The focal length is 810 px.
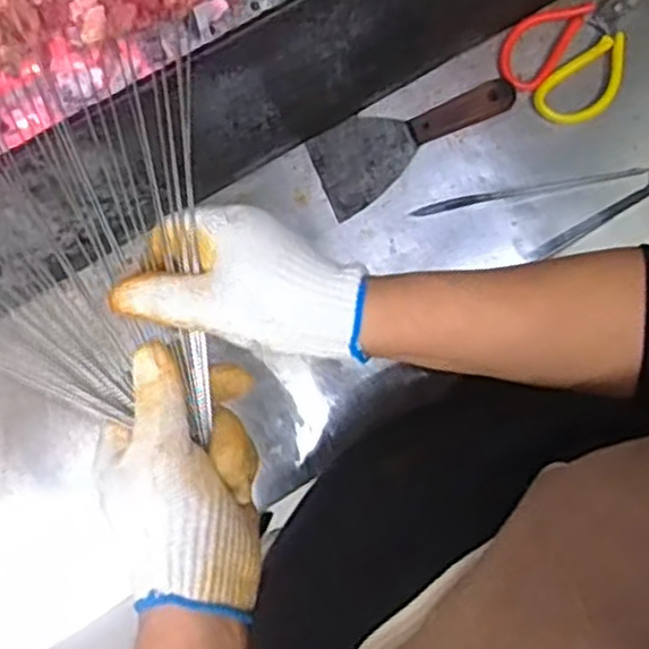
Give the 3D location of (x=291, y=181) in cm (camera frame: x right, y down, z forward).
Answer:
(-3.0, -13.7, 75.7)

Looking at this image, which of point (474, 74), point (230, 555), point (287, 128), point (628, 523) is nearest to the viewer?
point (628, 523)

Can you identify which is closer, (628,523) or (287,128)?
(628,523)

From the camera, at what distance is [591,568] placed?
0.28 meters

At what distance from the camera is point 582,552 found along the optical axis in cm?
29.3

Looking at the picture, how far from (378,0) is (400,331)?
256 mm

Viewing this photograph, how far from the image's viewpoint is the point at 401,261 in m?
0.73

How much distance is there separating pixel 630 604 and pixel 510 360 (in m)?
0.19

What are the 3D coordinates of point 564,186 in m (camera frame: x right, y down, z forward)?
(0.226, -0.132, 0.744)

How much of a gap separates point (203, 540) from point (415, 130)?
1.433 feet

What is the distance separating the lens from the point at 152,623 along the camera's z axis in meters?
0.44

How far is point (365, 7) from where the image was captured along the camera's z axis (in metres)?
0.55

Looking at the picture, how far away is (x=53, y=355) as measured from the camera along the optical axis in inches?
18.95

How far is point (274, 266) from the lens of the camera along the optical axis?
1.468 ft

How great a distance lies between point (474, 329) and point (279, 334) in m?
0.10

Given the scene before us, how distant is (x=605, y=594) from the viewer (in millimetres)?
274

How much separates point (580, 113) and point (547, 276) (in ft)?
1.18

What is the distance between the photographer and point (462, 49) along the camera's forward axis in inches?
29.28

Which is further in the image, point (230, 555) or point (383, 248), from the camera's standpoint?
point (383, 248)

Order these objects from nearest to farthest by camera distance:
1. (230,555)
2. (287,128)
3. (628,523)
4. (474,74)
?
(628,523), (230,555), (287,128), (474,74)

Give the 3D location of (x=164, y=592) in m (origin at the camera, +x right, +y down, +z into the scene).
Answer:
(-0.077, 0.126, 0.429)

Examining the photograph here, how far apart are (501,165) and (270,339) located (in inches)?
15.22
